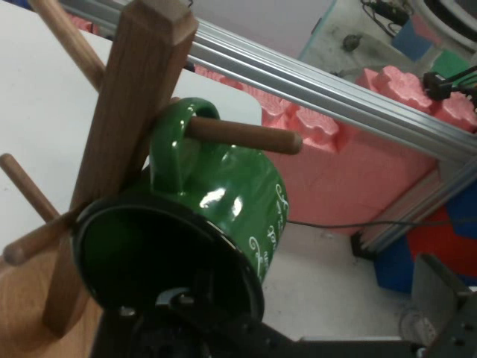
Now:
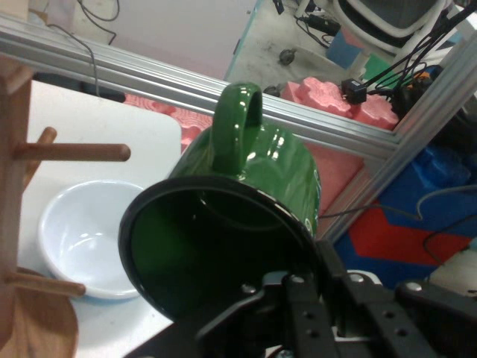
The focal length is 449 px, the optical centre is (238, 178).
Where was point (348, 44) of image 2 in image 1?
[418, 35]
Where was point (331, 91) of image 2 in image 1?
[412, 83]
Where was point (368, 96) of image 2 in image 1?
[451, 93]
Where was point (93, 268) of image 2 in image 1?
hidden
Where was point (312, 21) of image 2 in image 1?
[380, 7]
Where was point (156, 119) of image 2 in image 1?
[236, 96]
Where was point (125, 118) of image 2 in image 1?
[204, 91]
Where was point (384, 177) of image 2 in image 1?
[457, 182]
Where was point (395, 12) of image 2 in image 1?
out of view
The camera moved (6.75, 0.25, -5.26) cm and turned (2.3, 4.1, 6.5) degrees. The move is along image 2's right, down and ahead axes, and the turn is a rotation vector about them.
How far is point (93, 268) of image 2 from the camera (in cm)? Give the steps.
Same point in image 1: hidden, so can't triangulate
Estimated depth ≈ 50.4 cm
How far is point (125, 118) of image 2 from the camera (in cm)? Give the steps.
Same point in image 1: (204, 91)
Lens distortion: small
With the camera's turn undone = (204, 91) rotated by (-2.3, -4.1, -6.5) degrees = (163, 115)
Disparity in x = 163 - 125 = 38 px
Pixels from centre = 163 - 238 = -75 px
Depth = (focal length · move right - pixels from centre · move ahead) / disparity = (449 · 6.75 - (-75) · (-5.26)) / 38 = (3030.75 - 394.5) / 38 = 2636.25 / 38 = 69.4 cm
